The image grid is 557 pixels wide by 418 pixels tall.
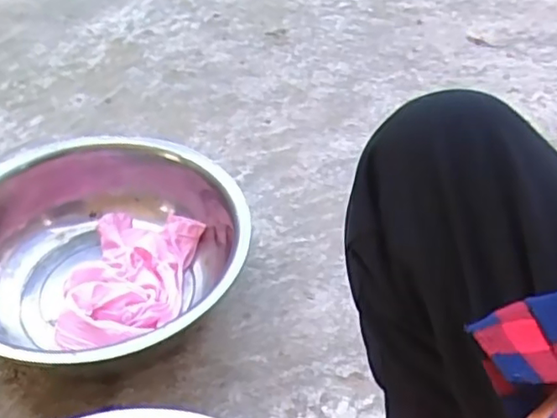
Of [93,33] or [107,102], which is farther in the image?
[93,33]

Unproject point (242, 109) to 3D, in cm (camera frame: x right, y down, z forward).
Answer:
(-7.3, -19.8, 123.1)

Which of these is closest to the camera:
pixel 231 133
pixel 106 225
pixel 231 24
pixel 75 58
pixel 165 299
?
pixel 165 299

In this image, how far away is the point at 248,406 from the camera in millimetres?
717

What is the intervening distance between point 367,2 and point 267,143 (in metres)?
0.795

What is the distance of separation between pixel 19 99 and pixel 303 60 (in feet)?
2.050

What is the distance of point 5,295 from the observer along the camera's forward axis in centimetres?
79.1

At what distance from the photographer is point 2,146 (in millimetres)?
1096

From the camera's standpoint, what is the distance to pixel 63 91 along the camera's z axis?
1255 mm

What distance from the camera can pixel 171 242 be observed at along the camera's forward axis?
0.879 metres

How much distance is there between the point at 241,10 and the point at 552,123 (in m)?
0.850

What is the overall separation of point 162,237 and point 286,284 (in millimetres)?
192

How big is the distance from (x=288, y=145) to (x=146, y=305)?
469 mm

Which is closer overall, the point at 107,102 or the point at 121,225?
the point at 121,225

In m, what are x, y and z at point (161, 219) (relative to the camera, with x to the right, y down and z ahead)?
(-0.173, 0.016, 0.910)

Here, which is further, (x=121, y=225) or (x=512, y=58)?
(x=512, y=58)

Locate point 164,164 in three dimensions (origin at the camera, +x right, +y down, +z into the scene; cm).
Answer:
(-16.7, -6.6, 90.5)

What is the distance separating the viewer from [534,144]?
0.381 metres

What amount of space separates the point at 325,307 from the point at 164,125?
555mm

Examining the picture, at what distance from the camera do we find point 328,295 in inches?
33.11

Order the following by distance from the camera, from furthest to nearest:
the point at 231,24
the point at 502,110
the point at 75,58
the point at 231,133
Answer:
the point at 231,24, the point at 75,58, the point at 231,133, the point at 502,110

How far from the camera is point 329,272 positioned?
0.877 m

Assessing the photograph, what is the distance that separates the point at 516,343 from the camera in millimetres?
294
